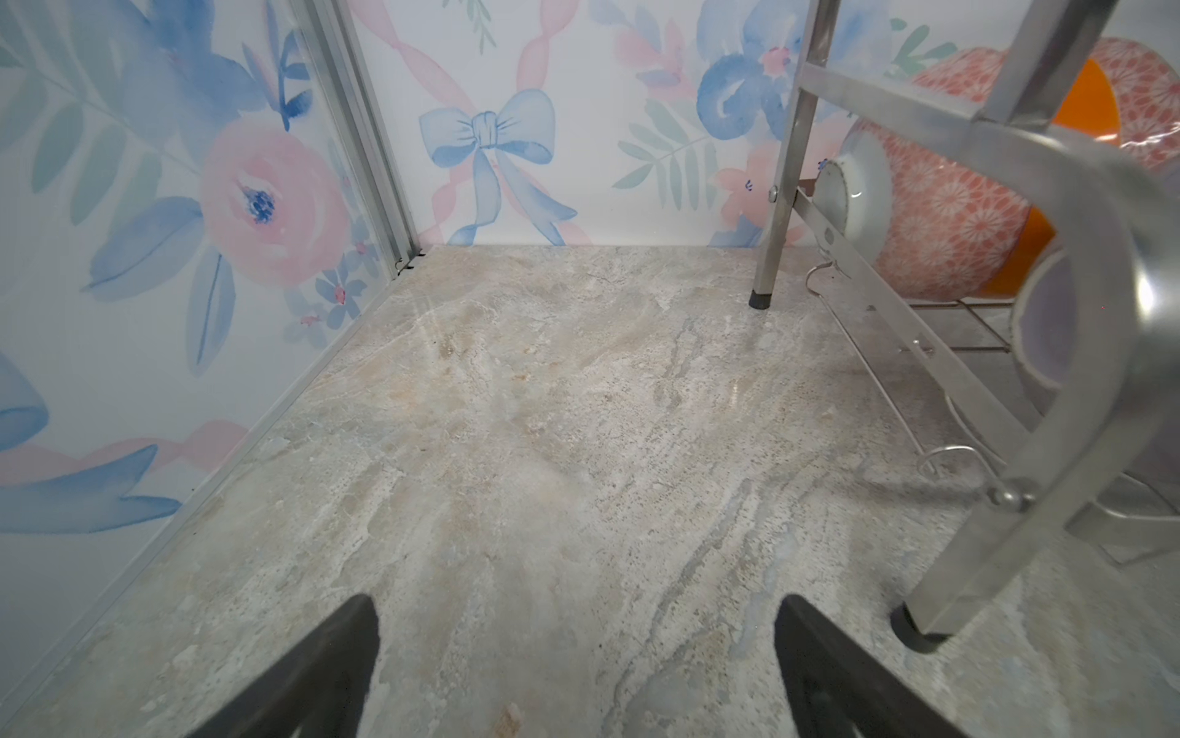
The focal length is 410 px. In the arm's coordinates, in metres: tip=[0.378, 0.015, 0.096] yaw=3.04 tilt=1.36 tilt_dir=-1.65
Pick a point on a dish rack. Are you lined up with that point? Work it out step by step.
Dish rack: pixel (1054, 465)
Where the gripper would land if lowered straight down: (596, 730)
Offset right in the picture ~ 0.120 m
Offset up in the picture ~ 0.024 m
Picture right, in the arm's axes = (cos(yaw), sin(yaw)) = (cos(3.04), sin(3.04)) = (-0.995, 0.101)
Picture up, in the arm's axes = (-sin(yaw), cos(yaw)) = (-0.101, -0.995)
Move = offset right * picture right + offset up * picture up = 0.120 * (-0.995, 0.101) + 0.024 * (-0.101, -0.995) = (-0.122, -0.012) m
Goal = tip + move = (0.378, 0.015) + (-0.122, -0.012) = (0.256, 0.003) m
Distance to move = sqrt((-0.122)**2 + (-0.012)**2) = 0.123 m
Lined up (within 0.02 m)? 0.123 >= 0.02, so no
